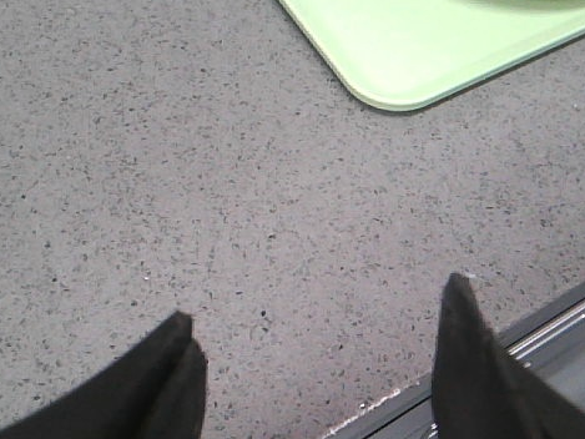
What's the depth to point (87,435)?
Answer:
76 mm.
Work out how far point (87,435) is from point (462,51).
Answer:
351 mm.
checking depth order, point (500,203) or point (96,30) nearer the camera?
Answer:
Point (500,203).
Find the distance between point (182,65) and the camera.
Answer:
371 mm.
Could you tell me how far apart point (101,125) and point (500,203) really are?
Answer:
222 mm.
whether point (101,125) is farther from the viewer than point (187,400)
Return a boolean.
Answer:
True
